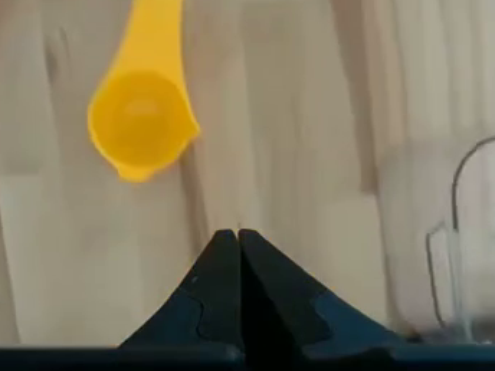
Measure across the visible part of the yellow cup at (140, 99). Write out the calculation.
Physical size: about 10.8 cm
Opposite edges: (130, 11), (149, 178)
Size in pixels = sqrt((149 - 130)^2 + (178 - 11)^2) = 168 px
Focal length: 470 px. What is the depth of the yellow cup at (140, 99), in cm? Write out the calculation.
Depth = focal length * physical size / size in pixels = 470 * 10.8 / 168 = 30.2 cm
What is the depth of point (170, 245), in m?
0.344
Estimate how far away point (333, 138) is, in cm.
35.1
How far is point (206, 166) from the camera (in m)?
0.342
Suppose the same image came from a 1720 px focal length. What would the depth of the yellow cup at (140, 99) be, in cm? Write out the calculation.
Depth = focal length * physical size / size in pixels = 1720 * 10.8 / 168 = 110.6 cm
